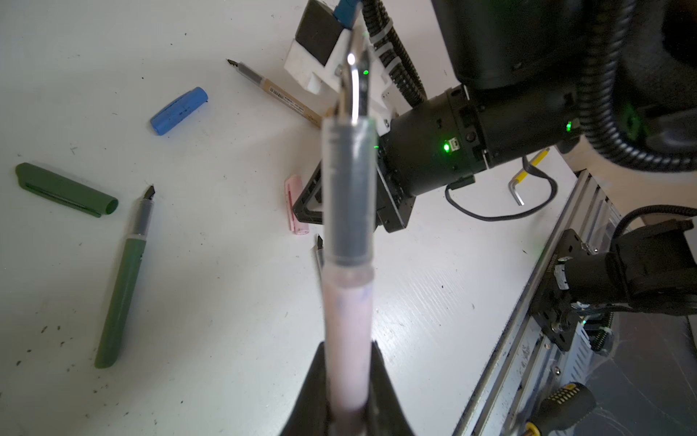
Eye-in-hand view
Operator: If the gripper and the tan pen @ (x=262, y=82) were listed in the camera's left-to-right order, would the tan pen @ (x=262, y=82) come first?
A: yes B: no
Robot: A
Operator: Suppose this photo were printed on window glass so it reads correctly from indoors. Seen from outdoors, is the tan pen @ (x=262, y=82) to the left or right of the green pen @ (x=112, y=333)?
A: right B: left
Robot: B
Operator: Is the green pen @ (x=112, y=333) inside a full-height crop that spans from the image's left edge to the gripper?
A: yes B: no
Robot: A
